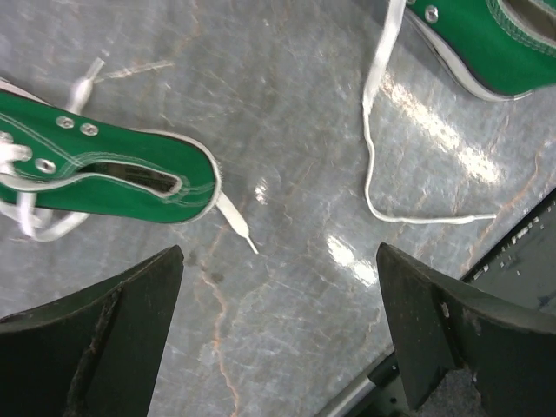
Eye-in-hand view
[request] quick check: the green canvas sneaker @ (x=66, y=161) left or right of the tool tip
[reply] left
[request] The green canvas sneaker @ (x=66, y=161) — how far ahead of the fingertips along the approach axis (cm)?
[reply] 7.7 cm
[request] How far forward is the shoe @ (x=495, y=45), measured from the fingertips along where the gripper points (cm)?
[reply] 12.3 cm
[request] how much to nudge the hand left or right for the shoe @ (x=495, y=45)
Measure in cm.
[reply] 12.9 cm right
